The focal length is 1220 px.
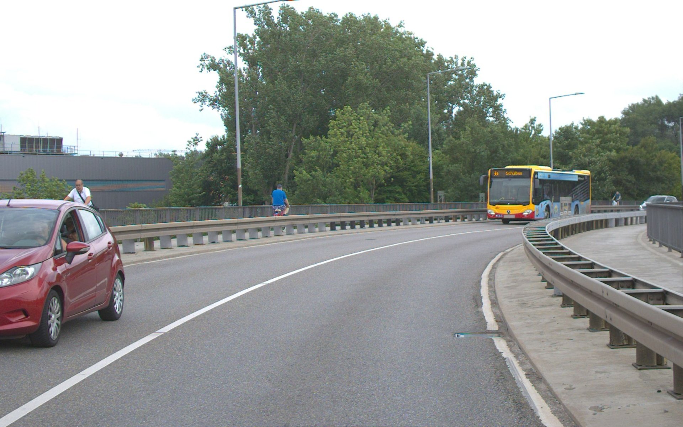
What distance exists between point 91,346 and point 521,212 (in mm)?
53048

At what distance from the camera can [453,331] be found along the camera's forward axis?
13.5m

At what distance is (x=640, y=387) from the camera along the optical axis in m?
8.84

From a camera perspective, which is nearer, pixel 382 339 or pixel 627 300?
pixel 627 300

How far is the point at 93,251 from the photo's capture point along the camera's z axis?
42.7 ft

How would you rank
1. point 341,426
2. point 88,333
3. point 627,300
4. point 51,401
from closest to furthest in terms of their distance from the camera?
point 341,426
point 51,401
point 627,300
point 88,333

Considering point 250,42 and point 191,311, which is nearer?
point 191,311

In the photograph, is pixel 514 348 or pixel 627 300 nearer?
pixel 627 300

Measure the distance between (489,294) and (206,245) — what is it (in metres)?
14.9

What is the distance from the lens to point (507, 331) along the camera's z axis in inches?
536

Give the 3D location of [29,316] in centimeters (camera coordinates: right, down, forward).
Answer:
(-299, 102, 1177)

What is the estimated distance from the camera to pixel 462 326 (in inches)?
549

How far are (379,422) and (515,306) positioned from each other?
7843mm

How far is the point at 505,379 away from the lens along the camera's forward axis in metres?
9.96

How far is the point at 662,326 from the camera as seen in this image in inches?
329

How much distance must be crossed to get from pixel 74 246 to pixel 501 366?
4658mm

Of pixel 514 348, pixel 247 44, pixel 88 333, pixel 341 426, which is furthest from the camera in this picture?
pixel 247 44

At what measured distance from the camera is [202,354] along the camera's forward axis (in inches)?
447

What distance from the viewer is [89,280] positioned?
41.8ft

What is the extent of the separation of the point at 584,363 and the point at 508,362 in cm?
80

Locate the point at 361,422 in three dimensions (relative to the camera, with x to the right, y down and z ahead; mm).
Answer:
(145, 1400, 8054)

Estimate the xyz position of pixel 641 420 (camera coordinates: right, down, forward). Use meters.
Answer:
(1.91, 1.32, 7.68)

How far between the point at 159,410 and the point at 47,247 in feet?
15.1
